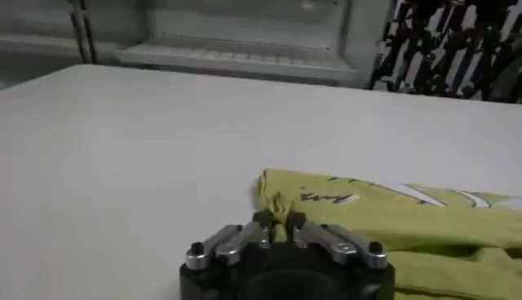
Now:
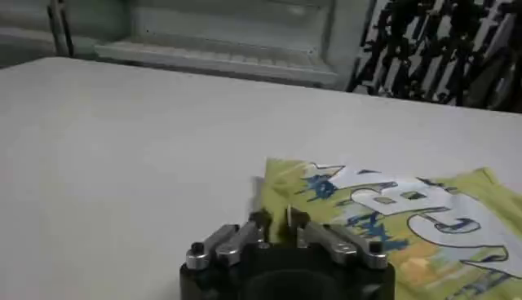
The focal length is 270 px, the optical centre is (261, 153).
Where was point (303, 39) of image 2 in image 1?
[319, 36]
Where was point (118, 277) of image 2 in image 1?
out of view
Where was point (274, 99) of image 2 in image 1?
[303, 103]
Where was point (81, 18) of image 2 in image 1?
[102, 24]
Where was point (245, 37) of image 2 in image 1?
[261, 35]
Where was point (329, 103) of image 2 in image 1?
[358, 105]
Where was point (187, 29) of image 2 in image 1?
[203, 30]
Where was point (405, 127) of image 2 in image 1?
[441, 130]
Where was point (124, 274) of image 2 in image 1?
out of view
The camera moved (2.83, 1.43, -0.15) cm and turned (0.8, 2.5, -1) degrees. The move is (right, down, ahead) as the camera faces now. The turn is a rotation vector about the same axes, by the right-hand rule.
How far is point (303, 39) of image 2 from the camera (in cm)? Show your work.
Same point in image 1: (319, 36)
Lens distortion: small
With the camera's turn undone = (319, 36) rotated by (-0.8, -2.5, 1) degrees = (308, 42)
Disparity in x = 308 − 303 = 5 px, too small to triangulate
Depth ≈ 129.5 cm
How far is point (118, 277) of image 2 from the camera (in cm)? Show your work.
Same point in image 1: out of view, so can't triangulate
Depth ≈ 15.9 cm
